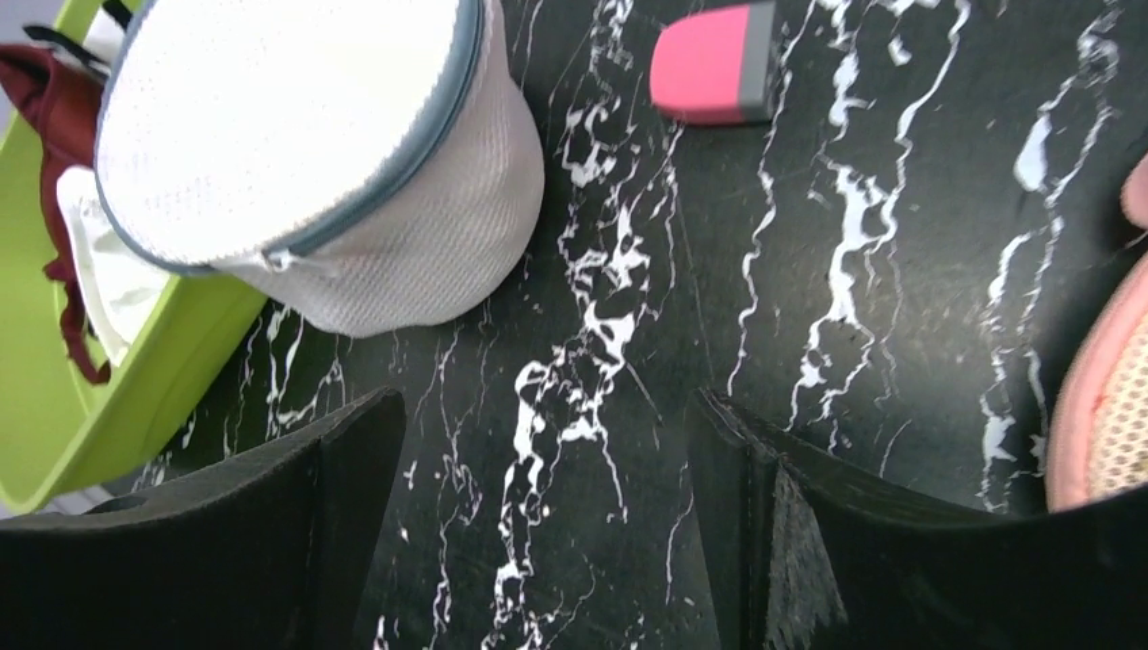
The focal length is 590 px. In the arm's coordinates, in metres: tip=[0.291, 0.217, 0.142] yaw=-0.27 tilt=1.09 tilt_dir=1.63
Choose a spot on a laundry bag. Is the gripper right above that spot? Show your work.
Laundry bag: at (321, 152)
Where the gripper would land: (699, 399)
Gap right in the image ≈ -0.078 m
Gap up in the image ≈ 0.078 m
Image right, in the arm's axes = (cos(yaw), sin(yaw)) = (cos(-0.27), sin(-0.27)) = (0.964, -0.267)
Image up, in the arm's axes = (-sin(yaw), cos(yaw)) = (0.267, 0.964)
Move = gap right · image right + gap up · image up = -0.078 · (0.964, -0.267) + 0.078 · (0.267, 0.964) = (-0.054, 0.096) m
Goal = tip + move = (0.291, 0.217) + (-0.054, 0.096) = (0.237, 0.313) m
Length of the move = √((-0.054)² + 0.096²) = 0.110 m
Lined up (within 0.02 m)? 0.110 ≥ 0.02, so no
